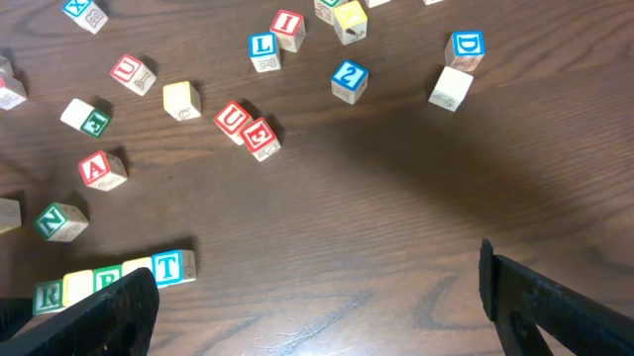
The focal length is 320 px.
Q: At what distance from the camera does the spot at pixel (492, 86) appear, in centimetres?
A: Roughly 35.4 centimetres
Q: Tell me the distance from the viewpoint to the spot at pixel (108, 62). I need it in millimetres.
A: Roughly 409 millimetres
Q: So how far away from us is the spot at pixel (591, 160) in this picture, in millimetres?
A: Roughly 323 millimetres
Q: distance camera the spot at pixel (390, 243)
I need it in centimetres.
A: Roughly 32.1 centimetres
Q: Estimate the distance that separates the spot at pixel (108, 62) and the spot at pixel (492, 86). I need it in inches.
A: Roughly 18.4 inches
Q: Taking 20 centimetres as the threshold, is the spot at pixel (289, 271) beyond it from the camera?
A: Yes
